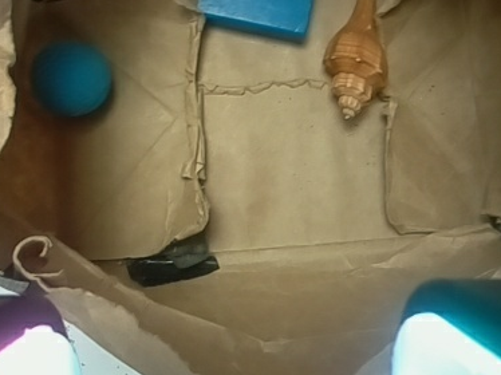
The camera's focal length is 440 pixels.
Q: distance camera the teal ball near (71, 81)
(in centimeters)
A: 23.0 centimeters
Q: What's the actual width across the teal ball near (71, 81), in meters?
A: 0.041 meters
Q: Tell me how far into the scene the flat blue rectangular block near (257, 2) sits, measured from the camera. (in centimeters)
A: 24.5 centimeters
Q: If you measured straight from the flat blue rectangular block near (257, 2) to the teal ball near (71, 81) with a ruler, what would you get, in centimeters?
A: 11.0 centimeters
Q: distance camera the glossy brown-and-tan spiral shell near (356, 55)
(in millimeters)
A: 227 millimeters
